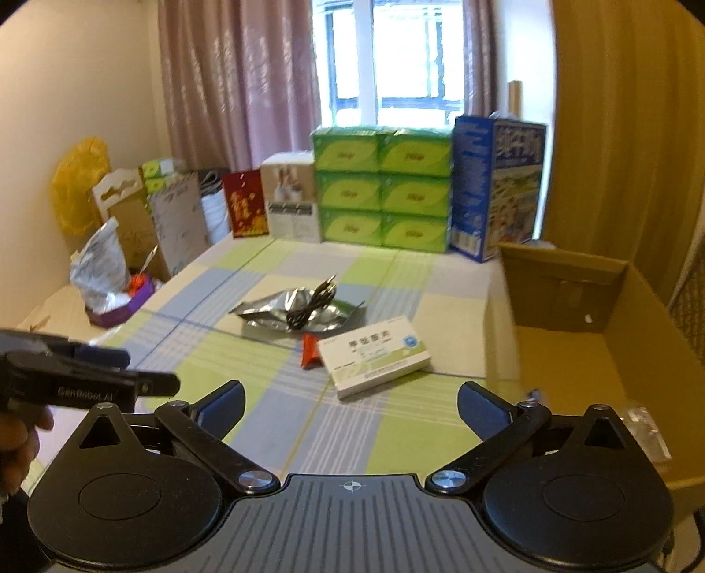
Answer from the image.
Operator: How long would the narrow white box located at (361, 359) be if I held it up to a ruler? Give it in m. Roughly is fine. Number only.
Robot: 0.12
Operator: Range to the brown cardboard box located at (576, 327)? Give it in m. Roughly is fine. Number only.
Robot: 0.42
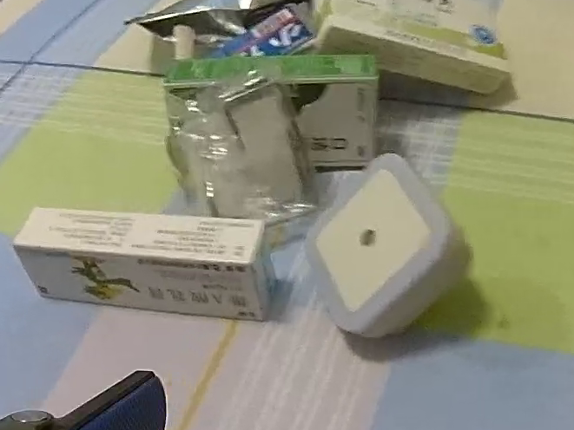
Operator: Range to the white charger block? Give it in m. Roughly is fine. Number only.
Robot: 0.27
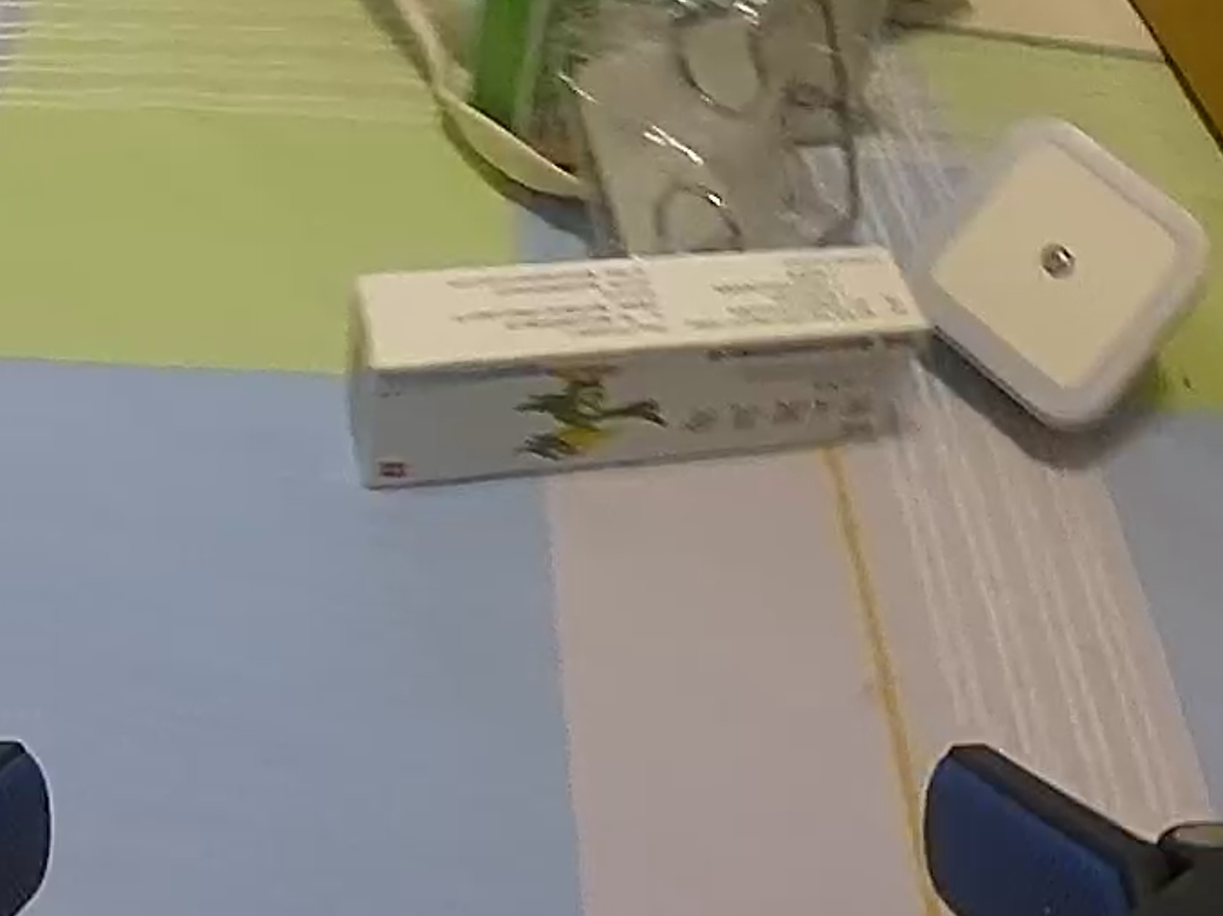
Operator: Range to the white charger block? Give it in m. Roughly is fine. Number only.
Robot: 0.31
